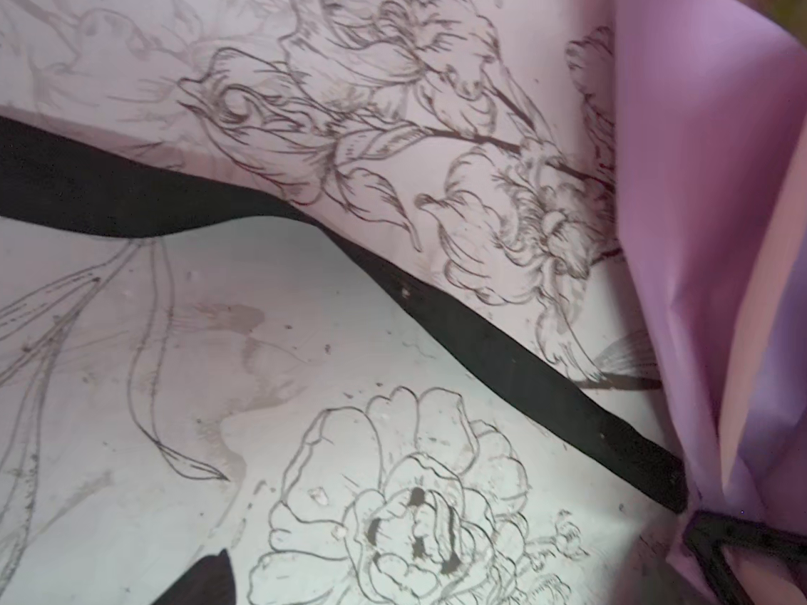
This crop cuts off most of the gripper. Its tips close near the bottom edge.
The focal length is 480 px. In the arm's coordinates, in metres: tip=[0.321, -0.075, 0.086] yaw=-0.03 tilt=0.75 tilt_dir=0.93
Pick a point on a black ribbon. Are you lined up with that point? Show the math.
Black ribbon: at (478, 333)
Spot straight below the gripper: (317, 503)
Gap right in the picture ~ 0.063 m
Gap up in the picture ~ 0.056 m
Picture right, in the arm's axes = (cos(yaw), sin(yaw)) = (cos(-0.03), sin(-0.03)) = (1.000, -0.030)
Picture up, in the arm's axes = (-sin(yaw), cos(yaw)) = (0.030, 1.000)
Move = gap right * picture right + gap up * picture up = 0.063 * (1.000, -0.030) + 0.056 * (0.030, 1.000) = (0.065, 0.054) m
Goal = tip + move = (0.321, -0.075) + (0.065, 0.054) = (0.386, -0.021) m
Length of the move = sqrt(0.065**2 + 0.054**2) = 0.085 m
Lined up (within 0.02 m)? 0.085 >= 0.02, so no
